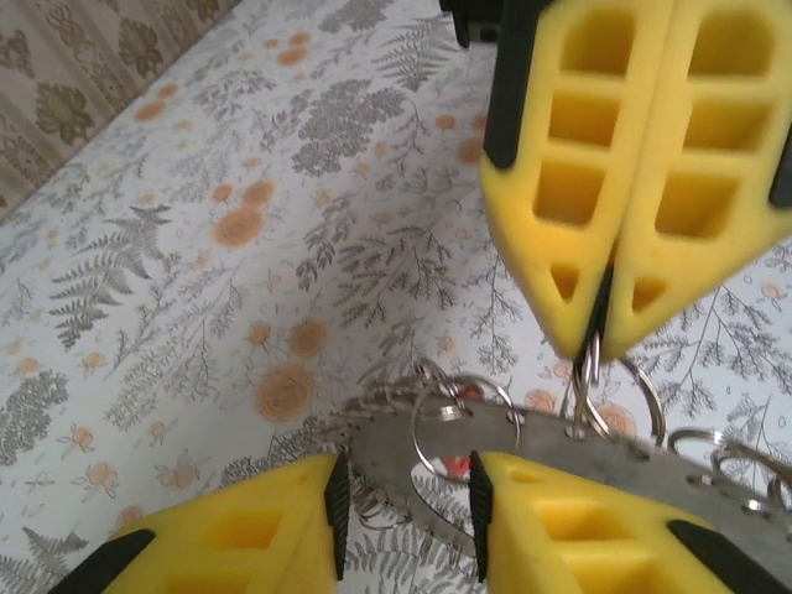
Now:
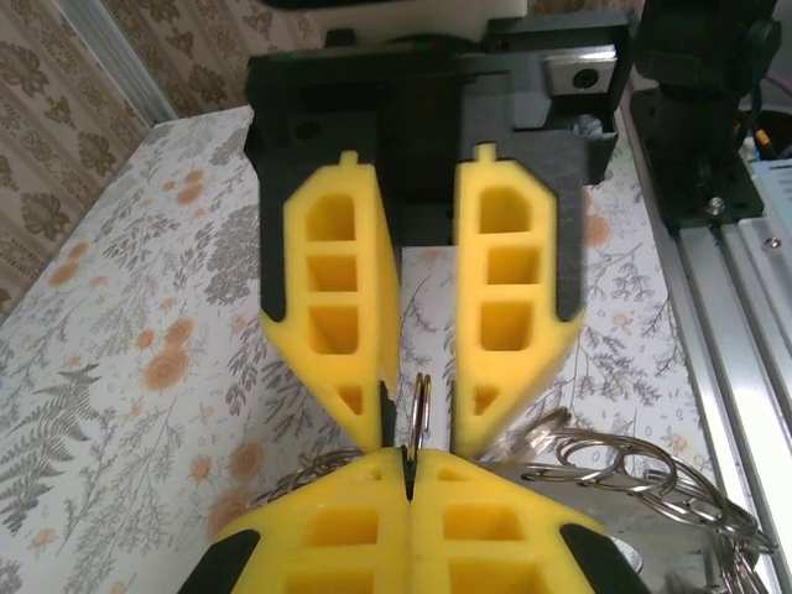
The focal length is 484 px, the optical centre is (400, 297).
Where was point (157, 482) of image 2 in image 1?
[212, 336]
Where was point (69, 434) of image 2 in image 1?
[132, 269]
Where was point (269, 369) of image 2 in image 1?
[348, 252]
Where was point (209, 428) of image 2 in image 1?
[274, 297]
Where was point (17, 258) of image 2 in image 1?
[107, 85]
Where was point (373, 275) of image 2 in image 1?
moved
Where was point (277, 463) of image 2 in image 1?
[341, 349]
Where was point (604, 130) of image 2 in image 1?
moved
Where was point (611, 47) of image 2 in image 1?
moved
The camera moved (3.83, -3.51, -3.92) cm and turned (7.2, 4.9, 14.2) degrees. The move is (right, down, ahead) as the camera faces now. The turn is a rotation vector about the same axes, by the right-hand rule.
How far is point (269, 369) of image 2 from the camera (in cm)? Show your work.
In image 1: (348, 252)
Lens distortion: small
Without the rotation = (348, 252) rotated by (-7.2, -4.9, -14.2) degrees = (304, 332)
Disparity in y = 332 − 369 = -37 px
Pixels from centre = 332 − 297 = 35 px
Depth = (focal length × move down − pixels from centre × move ahead) ÷ disparity = (484 × (-3.51) − 35 × (-3.92)) ÷ (-37) = (-1698.84 − (-137.2)) ÷ (-37) = -1561.64 ÷ (-37) = 42.2 cm
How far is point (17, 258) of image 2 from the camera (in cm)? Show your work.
In image 1: (107, 85)
Lens distortion: small
Without the rotation = (107, 85) rotated by (-7.2, -4.9, -14.2) degrees = (22, 227)
Disparity in y = 227 − 258 = -31 px
Pixels from centre = 227 − 297 = -70 px
Depth = (focal length × move down − pixels from centre × move ahead) ÷ disparity = (484 × (-3.51) − (-70) × (-3.92)) ÷ (-31) = (-1698.84 − 274.4) ÷ (-31) = -1973.24 ÷ (-31) = 63.7 cm
